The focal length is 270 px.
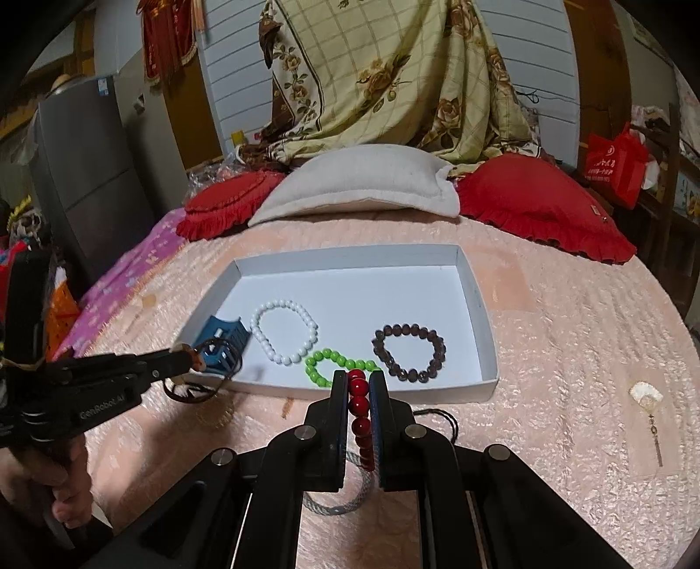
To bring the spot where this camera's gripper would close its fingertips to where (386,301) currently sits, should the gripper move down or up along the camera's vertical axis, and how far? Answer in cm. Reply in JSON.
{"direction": "up", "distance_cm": 4.8}

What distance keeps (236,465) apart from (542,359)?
269mm

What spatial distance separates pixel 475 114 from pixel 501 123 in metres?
0.10

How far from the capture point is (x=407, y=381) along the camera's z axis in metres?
0.23

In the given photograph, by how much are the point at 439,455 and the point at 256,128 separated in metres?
1.46

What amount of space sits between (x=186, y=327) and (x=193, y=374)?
0.259 feet

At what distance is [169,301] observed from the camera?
0.37m

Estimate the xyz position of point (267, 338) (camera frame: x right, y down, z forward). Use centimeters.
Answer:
(-9.7, 3.2, 29.7)

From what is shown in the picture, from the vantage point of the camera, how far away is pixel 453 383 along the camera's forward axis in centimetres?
22.1

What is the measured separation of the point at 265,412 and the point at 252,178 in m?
0.60

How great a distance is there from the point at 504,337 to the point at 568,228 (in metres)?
0.28

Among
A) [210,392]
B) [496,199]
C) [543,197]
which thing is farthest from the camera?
[496,199]

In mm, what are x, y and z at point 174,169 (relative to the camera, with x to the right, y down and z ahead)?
(-1141, -909, 1276)

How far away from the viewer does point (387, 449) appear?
0.08 metres

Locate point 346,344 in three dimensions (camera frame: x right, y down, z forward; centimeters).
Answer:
(-0.6, 3.4, 27.3)

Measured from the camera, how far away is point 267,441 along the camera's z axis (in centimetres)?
20.6

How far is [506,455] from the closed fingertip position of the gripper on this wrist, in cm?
8.0

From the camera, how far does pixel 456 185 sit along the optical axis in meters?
0.56

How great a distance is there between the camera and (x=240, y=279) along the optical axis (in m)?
0.41

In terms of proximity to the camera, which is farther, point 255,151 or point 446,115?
point 255,151

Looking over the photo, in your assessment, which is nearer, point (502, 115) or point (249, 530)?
point (249, 530)

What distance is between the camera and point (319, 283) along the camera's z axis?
359 millimetres

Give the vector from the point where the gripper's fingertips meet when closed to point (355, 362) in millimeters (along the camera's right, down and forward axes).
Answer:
(2, 11, 120)

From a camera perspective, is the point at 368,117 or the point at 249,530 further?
the point at 368,117

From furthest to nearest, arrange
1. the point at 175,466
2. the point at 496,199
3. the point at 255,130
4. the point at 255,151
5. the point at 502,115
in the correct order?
the point at 255,130 → the point at 255,151 → the point at 502,115 → the point at 496,199 → the point at 175,466

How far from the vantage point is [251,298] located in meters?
0.36

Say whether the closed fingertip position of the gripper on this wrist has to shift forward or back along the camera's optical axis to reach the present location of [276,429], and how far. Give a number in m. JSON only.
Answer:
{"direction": "forward", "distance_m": 0.085}
